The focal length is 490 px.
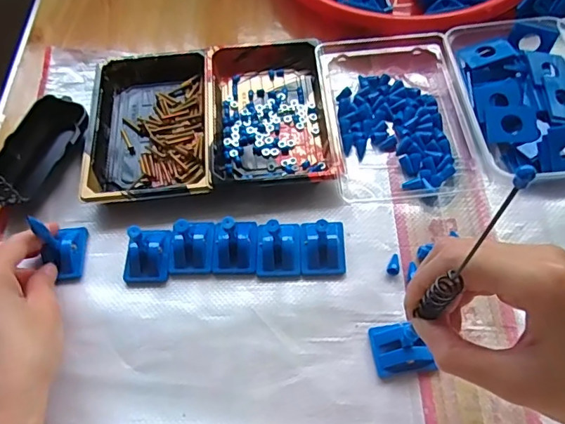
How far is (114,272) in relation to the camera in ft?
1.30

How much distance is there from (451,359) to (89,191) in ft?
1.00

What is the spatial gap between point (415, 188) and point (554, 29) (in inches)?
7.93

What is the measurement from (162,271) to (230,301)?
0.195 feet

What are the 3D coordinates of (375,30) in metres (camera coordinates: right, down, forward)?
(0.093, -0.182, 0.494)

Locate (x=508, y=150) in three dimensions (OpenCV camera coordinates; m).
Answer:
(0.192, -0.052, 0.419)

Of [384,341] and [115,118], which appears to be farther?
[115,118]

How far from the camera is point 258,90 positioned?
1.558 ft

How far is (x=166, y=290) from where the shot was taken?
38.3 centimetres

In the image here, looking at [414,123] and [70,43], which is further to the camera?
[70,43]

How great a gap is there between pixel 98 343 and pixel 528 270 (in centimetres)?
29.2

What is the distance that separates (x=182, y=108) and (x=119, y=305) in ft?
0.64

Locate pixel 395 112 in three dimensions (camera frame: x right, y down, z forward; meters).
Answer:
(0.103, -0.091, 0.450)

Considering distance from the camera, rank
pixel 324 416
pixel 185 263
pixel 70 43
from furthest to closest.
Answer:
1. pixel 70 43
2. pixel 185 263
3. pixel 324 416

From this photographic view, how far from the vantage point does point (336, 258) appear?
37.8 cm

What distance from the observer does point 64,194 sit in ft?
1.42

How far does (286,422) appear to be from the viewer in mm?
330

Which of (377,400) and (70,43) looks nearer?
(377,400)

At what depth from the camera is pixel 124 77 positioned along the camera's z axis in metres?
0.49

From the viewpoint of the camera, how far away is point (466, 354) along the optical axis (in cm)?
24.7

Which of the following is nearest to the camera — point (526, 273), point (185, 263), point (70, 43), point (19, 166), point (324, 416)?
point (526, 273)

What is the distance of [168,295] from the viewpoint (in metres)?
0.38

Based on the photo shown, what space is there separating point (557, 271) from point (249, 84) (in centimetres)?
33.9
